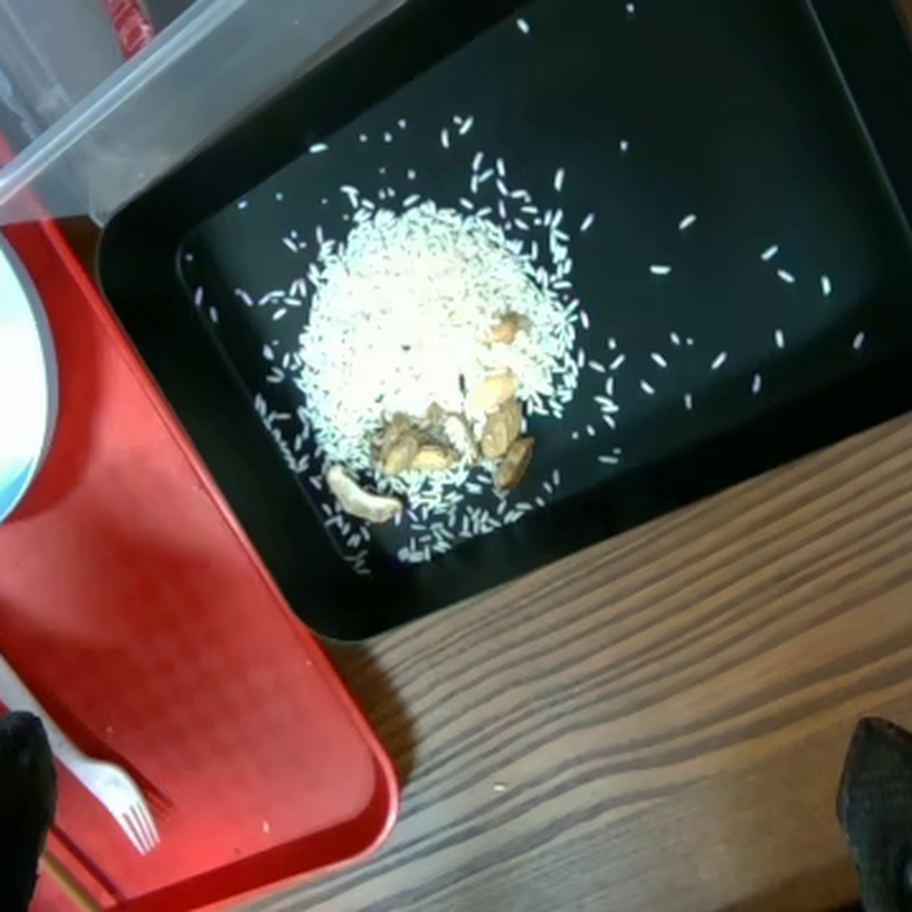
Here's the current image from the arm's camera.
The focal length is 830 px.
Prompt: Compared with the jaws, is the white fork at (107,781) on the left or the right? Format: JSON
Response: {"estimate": "left"}

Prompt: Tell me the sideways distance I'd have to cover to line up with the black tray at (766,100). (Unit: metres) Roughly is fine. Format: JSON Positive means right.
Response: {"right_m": 0.11}

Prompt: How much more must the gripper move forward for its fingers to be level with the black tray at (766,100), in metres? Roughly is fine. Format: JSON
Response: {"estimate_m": 0.23}

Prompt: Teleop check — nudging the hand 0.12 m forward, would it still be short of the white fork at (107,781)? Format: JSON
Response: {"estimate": true}

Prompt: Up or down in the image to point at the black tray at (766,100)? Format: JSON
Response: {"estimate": "up"}

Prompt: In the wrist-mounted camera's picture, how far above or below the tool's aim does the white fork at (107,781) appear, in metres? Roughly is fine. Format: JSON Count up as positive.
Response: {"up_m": -0.26}

